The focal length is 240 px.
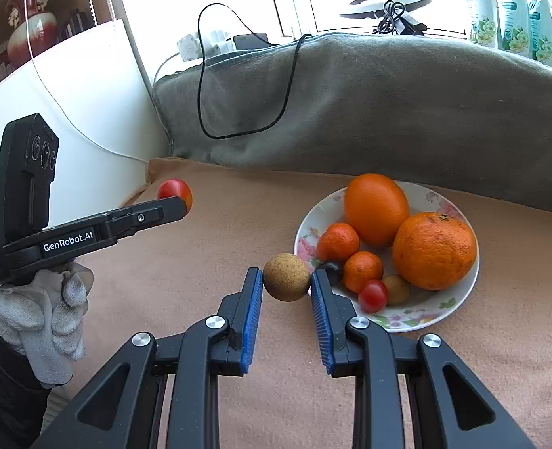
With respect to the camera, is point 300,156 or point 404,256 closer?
point 404,256

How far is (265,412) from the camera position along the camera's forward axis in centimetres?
14.7

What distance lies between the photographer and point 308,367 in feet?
0.556

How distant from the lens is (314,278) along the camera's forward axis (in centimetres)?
11.4

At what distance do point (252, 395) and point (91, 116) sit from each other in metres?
0.502

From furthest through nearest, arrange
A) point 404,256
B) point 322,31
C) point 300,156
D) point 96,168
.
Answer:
point 322,31
point 96,168
point 300,156
point 404,256

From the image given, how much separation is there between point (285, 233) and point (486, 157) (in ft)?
0.833

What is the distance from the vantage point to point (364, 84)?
0.204 meters

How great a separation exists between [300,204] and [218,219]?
0.115 metres

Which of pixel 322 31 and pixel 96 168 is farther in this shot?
pixel 322 31

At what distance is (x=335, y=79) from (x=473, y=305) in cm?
26.2

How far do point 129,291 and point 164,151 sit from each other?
0.344 meters

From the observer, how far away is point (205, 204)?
37.2 centimetres

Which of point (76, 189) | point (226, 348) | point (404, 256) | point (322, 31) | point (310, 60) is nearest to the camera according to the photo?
point (226, 348)

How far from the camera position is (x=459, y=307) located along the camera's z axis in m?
0.161

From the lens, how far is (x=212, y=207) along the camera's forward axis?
0.361 m

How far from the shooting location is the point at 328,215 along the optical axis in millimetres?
258

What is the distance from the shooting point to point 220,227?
32.4cm

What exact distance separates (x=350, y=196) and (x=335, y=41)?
0.560 ft

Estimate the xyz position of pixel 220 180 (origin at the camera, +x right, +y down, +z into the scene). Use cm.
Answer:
(-9.6, -7.5, 41.1)

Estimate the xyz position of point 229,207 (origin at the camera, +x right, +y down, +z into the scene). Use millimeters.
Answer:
(-67, -25, 349)

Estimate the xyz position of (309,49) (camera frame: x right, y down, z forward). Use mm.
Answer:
(36, -197, 222)

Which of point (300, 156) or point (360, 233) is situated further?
point (300, 156)
